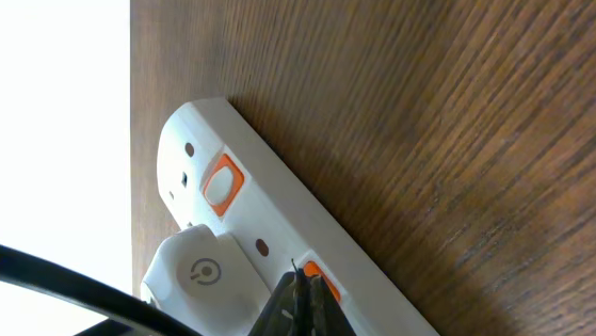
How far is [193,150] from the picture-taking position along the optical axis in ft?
0.472

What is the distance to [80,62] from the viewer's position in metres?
0.223

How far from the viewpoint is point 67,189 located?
28.6cm

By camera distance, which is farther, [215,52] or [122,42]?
[122,42]

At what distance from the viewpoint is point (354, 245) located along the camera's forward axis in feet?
0.386

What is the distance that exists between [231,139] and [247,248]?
4.3 centimetres

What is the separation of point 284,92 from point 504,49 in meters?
0.076

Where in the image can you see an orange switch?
(311,269)

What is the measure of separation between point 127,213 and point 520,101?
1.180ft

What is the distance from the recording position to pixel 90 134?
0.863ft

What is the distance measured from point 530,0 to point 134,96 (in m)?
0.247

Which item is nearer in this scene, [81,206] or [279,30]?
[279,30]

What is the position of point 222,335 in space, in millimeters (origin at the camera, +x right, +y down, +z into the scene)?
(-23, 50, 105)

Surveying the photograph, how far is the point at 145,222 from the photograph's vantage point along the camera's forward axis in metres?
0.314

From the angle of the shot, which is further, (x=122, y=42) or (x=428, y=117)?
(x=122, y=42)

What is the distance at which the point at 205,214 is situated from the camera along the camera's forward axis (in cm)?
14.7

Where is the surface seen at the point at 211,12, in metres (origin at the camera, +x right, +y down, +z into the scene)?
(-0.038, -0.069, 0.152)

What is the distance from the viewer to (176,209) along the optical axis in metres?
0.176
